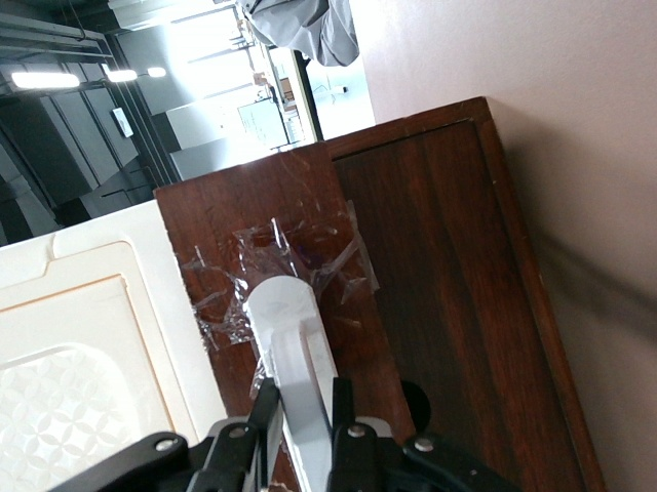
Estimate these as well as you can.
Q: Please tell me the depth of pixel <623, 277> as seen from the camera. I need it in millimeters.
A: 195 mm
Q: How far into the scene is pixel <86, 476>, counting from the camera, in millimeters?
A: 93 mm
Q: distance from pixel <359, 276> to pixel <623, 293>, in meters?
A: 0.135 m
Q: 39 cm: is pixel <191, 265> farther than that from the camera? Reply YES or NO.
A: NO
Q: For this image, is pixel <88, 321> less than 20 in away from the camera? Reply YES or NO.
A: YES
